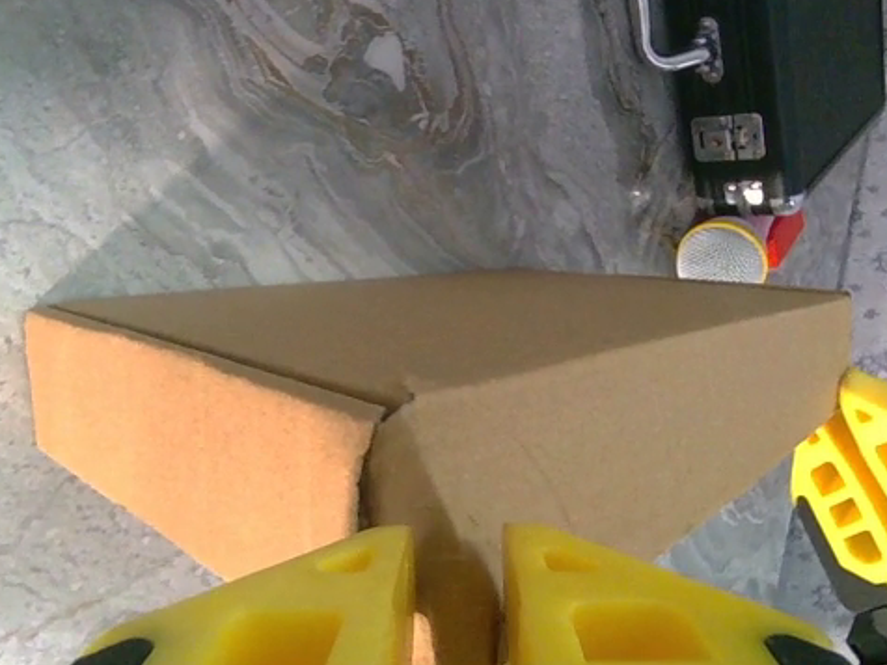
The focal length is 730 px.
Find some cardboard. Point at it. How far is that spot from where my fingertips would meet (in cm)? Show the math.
Where the fingertips would meet: pixel (453, 564), depth ≈ 9.3 cm
Cardboard: pixel (602, 408), depth ≈ 12.5 cm
Forward = object depth − fingertip depth = 12.5 − 9.3 = 3.2 cm
Right of the fingertips ≈ 2.6 cm
Down from the fingertips ≈ -1.5 cm
Total distance = √(forward² + right² + down²) = √(3.2² + 2.6² + (-1.5)²) = 4.4 cm
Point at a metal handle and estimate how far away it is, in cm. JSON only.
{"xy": [701, 60], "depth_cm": 39.8}
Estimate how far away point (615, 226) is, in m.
0.399
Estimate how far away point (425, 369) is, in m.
0.110
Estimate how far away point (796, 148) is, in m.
0.407
